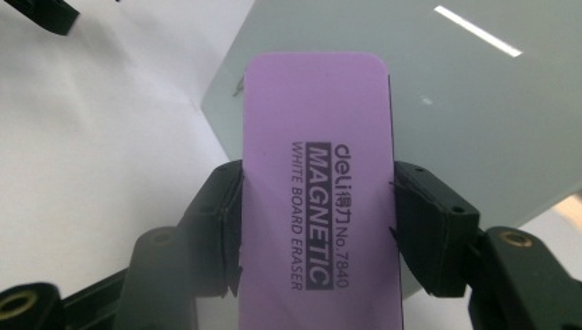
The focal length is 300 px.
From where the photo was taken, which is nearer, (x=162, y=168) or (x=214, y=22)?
(x=162, y=168)

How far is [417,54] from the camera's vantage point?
14.4cm

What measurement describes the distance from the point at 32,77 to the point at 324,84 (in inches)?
10.58

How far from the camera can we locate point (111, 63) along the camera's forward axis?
0.276 m

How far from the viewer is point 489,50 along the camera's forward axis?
0.125 m

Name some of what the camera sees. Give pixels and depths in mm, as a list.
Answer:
- whiteboard (466, 103): 130 mm
- eraser (319, 186): 82 mm

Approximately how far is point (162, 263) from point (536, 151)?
0.438ft

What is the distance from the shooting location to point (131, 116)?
0.242 meters

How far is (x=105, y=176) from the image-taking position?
0.661ft

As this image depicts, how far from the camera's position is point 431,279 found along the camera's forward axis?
0.070 metres

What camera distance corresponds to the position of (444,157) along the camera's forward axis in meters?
0.135

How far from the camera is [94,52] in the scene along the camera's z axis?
27.8 centimetres

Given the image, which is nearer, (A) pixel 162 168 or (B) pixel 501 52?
(B) pixel 501 52

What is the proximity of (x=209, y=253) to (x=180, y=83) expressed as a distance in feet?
0.826

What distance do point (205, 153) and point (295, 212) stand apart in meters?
0.172

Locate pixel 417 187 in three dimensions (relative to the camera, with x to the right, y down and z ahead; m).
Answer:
(0.032, 0.006, 0.076)

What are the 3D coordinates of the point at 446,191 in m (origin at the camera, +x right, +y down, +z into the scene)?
(0.039, 0.007, 0.074)

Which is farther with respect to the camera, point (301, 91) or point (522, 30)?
point (522, 30)
